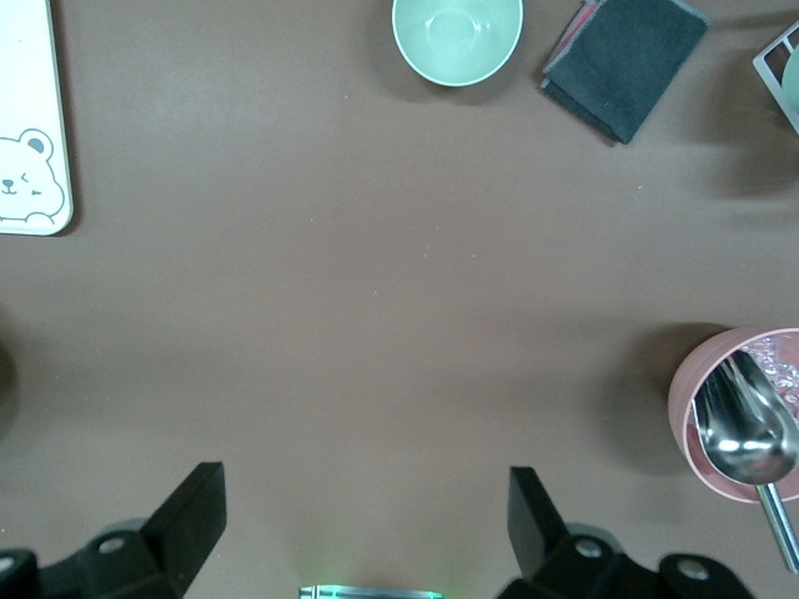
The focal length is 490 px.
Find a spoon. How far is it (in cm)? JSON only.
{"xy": [747, 436], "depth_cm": 51.2}
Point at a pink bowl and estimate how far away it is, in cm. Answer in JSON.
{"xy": [684, 406], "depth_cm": 50.7}
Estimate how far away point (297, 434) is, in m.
0.591
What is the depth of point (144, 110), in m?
0.505
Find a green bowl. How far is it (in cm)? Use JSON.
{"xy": [456, 39], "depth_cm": 47.9}
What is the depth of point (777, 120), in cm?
50.9
